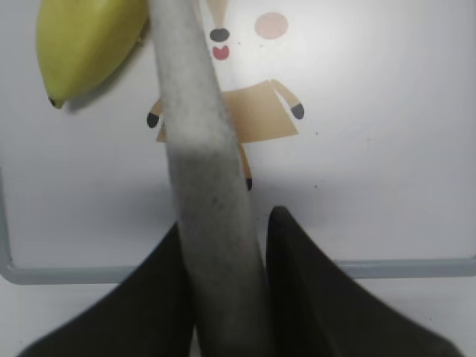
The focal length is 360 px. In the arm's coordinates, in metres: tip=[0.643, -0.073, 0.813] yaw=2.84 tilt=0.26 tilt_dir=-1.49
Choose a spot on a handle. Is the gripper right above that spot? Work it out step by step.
Handle: at (198, 149)
Spot straight below the gripper: (236, 241)
Error right in the image ≈ -0.006 m
Error up in the image ≈ 0.036 m
Image right, in the arm's axes = (cos(yaw), sin(yaw)) = (cos(2.84), sin(2.84)) = (-0.955, 0.297)
Image up, in the arm's axes = (-sin(yaw), cos(yaw)) = (-0.297, -0.955)
Move = error right × image right + error up × image up = -0.006 × (-0.955, 0.297) + 0.036 × (-0.297, -0.955) = (-0.005, -0.036) m
New position = tip + move = (0.643, -0.073) + (-0.005, -0.036) = (0.638, -0.109) m
Distance to move = √((-0.005)² + (-0.036)²) = 0.036 m
Lined up (within 0.02 m)? 0.036 ≥ 0.02, so no
